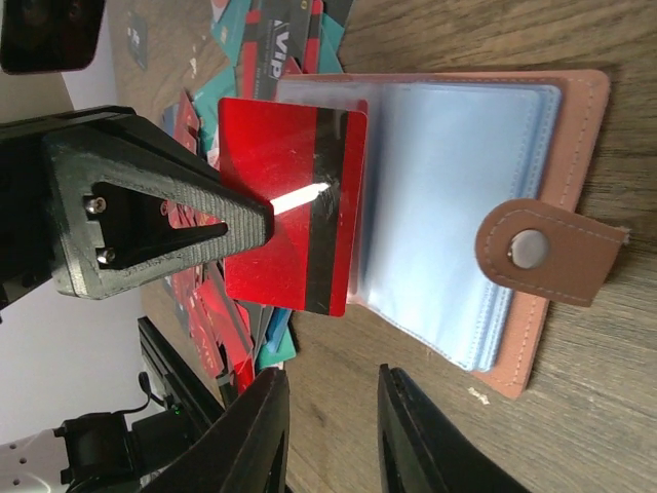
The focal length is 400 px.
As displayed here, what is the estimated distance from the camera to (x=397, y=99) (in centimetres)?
14.9

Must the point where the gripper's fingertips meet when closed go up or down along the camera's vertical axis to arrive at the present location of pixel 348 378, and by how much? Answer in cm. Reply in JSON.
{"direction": "down", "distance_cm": 3.9}

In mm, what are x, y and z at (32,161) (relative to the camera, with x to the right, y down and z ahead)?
(-99, -29, 134)

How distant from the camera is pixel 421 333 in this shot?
0.157 m

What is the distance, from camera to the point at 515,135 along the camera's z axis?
0.387 feet

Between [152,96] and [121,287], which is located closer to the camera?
[121,287]

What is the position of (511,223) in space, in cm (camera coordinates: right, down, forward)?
(4.3, -0.5, 9.2)

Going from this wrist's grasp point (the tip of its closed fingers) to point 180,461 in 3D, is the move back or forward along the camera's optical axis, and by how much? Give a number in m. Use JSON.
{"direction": "back", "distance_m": 0.040}

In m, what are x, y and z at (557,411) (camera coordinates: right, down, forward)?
(0.075, 0.053, 0.129)

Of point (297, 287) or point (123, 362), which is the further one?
point (123, 362)

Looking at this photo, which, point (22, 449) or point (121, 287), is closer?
point (121, 287)

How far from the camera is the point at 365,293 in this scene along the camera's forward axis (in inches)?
7.06

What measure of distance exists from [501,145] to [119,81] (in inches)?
24.32

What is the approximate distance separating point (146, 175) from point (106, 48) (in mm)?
647

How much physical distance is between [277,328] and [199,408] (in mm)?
259

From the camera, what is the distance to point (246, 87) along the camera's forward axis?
266mm

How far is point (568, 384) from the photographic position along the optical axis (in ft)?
0.410

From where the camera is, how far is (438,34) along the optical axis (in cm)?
14.4

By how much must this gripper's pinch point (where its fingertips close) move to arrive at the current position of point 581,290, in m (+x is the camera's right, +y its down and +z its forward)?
(0.062, -0.024, 0.004)

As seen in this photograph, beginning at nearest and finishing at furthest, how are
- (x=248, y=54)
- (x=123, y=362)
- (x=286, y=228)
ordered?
(x=286, y=228) < (x=248, y=54) < (x=123, y=362)

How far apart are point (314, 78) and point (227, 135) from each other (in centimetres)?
6.1

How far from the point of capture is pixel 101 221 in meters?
0.149

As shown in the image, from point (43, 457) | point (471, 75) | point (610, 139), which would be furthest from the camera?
point (43, 457)

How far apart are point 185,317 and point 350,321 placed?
30.2 centimetres

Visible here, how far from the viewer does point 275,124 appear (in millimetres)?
142

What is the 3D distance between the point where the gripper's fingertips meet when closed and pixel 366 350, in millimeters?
113
